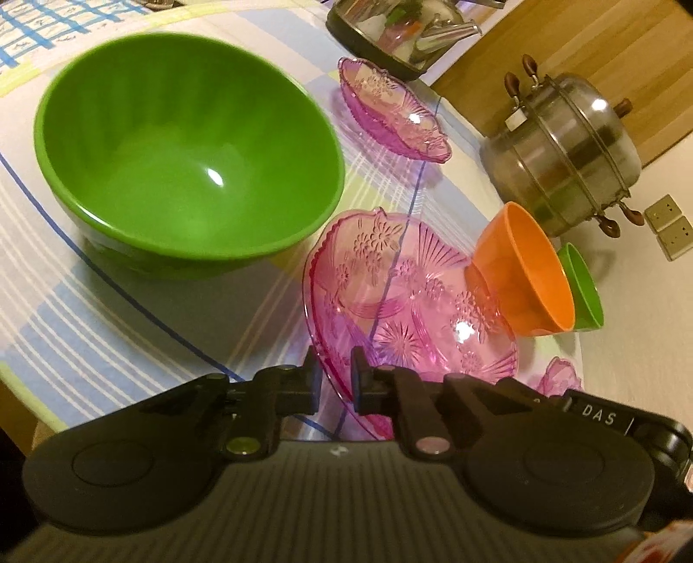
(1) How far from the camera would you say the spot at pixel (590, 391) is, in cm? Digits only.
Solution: 41
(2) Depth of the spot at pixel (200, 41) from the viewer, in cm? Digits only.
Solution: 14
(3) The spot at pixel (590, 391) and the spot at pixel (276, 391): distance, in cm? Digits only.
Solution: 59
